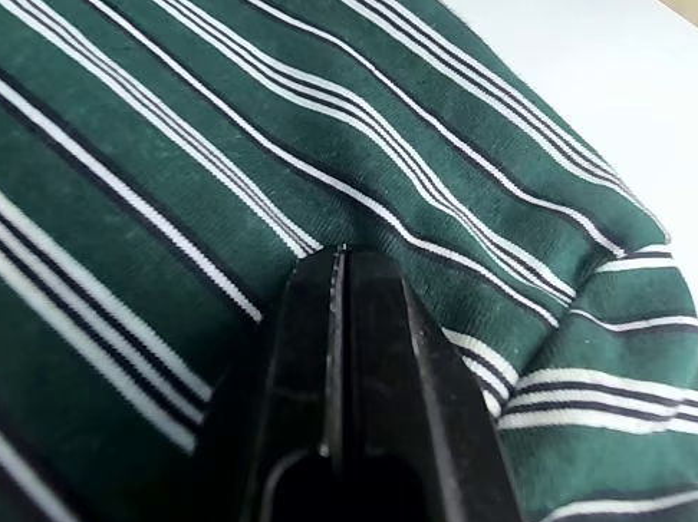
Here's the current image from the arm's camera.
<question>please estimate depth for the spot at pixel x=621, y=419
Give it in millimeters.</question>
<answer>88 mm</answer>
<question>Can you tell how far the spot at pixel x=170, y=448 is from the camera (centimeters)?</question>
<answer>8.0 cm</answer>
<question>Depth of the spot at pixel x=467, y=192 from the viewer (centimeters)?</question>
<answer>11.1 cm</answer>
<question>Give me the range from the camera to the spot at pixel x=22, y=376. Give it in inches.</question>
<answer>3.4 in</answer>
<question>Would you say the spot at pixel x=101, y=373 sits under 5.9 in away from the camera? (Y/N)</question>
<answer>Y</answer>
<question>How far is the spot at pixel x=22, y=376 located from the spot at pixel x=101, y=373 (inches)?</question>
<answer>0.7 in</answer>
